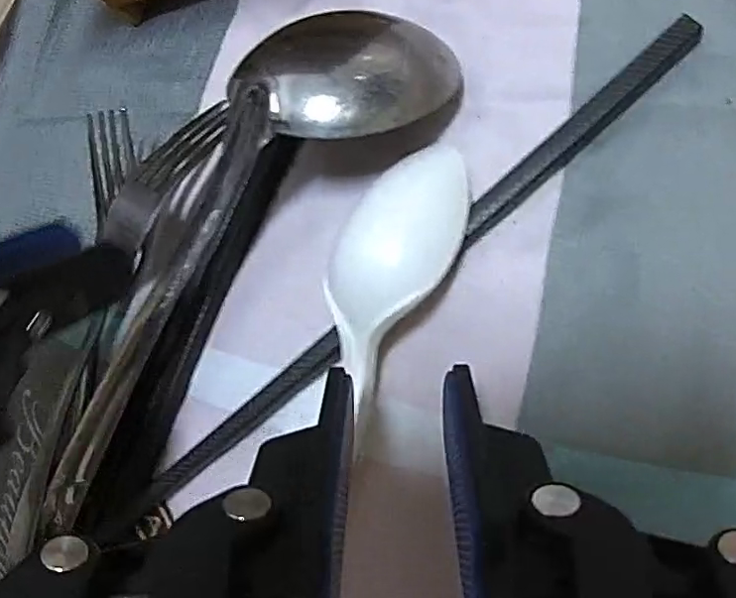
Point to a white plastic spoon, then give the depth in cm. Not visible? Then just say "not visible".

column 403, row 234, 14.3 centimetres

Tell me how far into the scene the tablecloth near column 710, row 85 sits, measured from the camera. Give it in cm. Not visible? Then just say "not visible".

Roughly 13.0 centimetres.

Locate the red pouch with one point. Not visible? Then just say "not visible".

not visible

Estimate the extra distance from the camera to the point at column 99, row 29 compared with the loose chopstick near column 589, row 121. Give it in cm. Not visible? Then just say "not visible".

Just about 10.3 centimetres.

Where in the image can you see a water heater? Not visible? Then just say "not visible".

not visible

